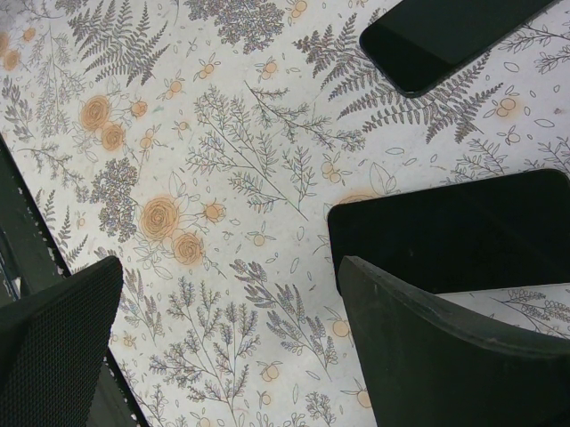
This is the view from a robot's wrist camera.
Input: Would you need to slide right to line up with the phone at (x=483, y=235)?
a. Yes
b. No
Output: a. Yes
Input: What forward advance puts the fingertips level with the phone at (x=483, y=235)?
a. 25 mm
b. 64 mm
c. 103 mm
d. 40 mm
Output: b. 64 mm
